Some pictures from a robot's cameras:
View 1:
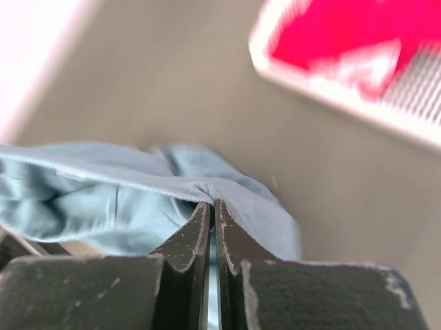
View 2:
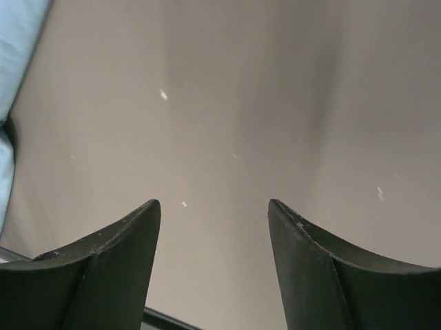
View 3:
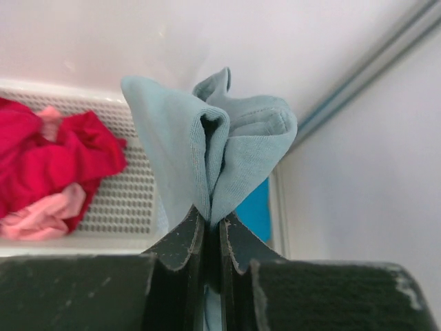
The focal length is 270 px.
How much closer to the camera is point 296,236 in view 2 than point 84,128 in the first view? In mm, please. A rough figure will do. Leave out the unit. 506
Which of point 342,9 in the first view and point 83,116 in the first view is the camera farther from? point 83,116 in the first view
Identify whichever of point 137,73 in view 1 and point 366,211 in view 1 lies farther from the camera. point 137,73 in view 1
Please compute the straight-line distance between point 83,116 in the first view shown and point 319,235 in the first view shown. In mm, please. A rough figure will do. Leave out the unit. 555
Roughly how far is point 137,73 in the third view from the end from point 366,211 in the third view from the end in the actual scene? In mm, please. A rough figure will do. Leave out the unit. 531
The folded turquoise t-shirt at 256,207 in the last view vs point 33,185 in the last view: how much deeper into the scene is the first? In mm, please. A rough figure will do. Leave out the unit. 170
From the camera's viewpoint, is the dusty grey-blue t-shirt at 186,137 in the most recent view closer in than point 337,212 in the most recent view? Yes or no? Yes.
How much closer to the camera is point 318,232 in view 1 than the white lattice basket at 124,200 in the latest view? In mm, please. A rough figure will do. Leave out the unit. 82
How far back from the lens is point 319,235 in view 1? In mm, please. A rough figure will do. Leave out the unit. 420
